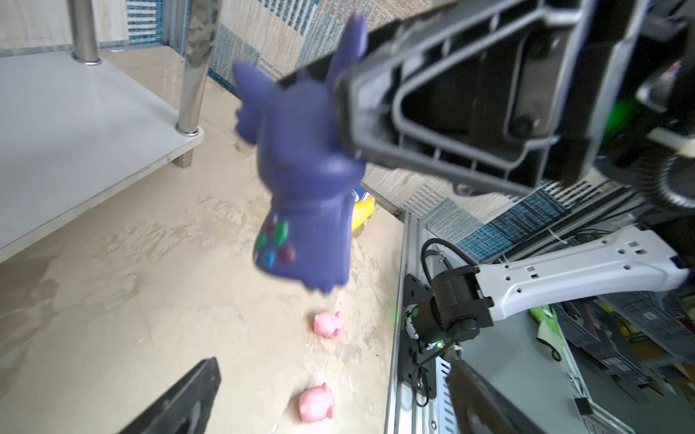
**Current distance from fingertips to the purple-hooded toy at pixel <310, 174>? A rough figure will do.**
0.07 meters.

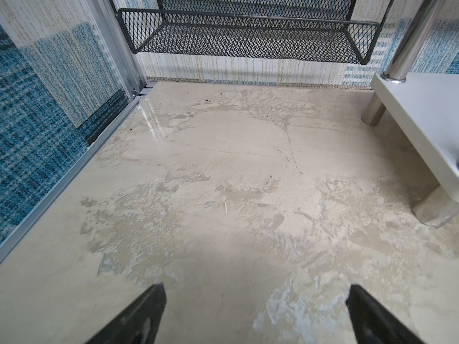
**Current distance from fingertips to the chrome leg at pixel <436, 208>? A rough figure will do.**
0.19 meters.

